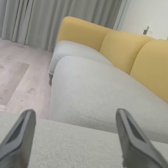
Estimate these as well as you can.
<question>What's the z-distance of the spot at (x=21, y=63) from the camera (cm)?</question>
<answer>That's 226.6 cm.</answer>
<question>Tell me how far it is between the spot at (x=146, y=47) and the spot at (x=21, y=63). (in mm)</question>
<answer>Estimated: 1354 mm.</answer>
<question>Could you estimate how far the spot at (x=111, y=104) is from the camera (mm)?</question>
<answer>It's 721 mm away.</answer>
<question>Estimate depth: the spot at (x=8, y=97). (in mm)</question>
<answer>1331 mm from the camera.</answer>
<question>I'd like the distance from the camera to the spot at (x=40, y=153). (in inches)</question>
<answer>Approximately 11.9 in.</answer>
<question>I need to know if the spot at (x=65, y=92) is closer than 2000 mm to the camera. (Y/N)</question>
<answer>Y</answer>
